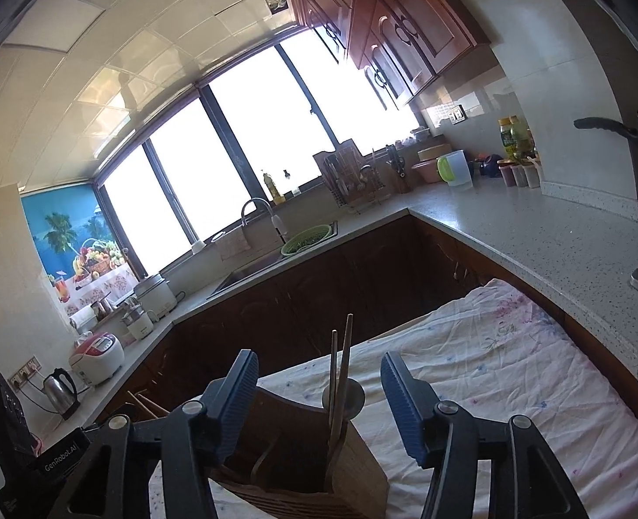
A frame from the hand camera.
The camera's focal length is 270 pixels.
**Question:** Distance between the point at (499,241) and the spoon at (354,399) please
Round it. Spell it out.
**Answer:** Forty-eight centimetres

**Question:** Estimate the camera's range to the point at (94,197). Round it. Spell it out.
**Answer:** One hundred eighty centimetres

**Question:** How much farther from the camera is the spoon at (354,399) than the point at (450,482)? Round it. Spell it out.
**Answer:** Fifteen centimetres

**Question:** what depth is the kitchen counter at (530,234) at
Round it. Spell it out.
**Answer:** Forty-four centimetres

